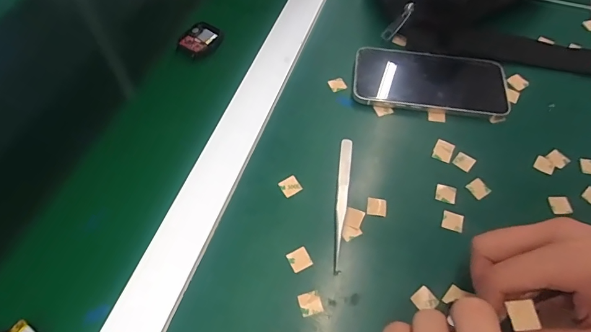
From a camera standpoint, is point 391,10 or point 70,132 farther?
point 70,132

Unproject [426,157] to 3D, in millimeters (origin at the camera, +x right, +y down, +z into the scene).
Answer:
(116, -8, 354)

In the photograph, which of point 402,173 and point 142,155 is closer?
point 402,173

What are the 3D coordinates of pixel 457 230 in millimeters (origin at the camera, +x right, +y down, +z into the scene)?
(127, 50, 314)

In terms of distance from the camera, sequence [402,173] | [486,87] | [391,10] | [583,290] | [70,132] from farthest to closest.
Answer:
[70,132]
[391,10]
[486,87]
[402,173]
[583,290]

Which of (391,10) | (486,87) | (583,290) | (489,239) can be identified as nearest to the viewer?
(583,290)

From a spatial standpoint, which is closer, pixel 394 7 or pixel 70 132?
pixel 394 7

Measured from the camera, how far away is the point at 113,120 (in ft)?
3.410

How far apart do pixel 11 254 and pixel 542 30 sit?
1.130 meters

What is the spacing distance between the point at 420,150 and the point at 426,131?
0.068ft

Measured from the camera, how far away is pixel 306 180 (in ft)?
1.401

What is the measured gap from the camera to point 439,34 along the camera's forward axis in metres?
0.420

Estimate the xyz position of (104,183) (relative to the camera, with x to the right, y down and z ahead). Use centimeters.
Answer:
(-50.8, 4.7, 106.2)

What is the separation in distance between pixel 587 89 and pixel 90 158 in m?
1.049

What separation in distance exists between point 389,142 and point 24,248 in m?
0.977

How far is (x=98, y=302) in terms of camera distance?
3.325 feet

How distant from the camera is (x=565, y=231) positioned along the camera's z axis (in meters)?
0.239

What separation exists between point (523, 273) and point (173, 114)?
3.207 ft

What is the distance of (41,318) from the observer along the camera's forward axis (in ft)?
3.102

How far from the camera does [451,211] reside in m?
0.322

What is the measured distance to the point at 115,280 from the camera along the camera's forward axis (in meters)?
1.046

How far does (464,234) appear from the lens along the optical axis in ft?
1.024

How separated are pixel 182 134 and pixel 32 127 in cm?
35.1
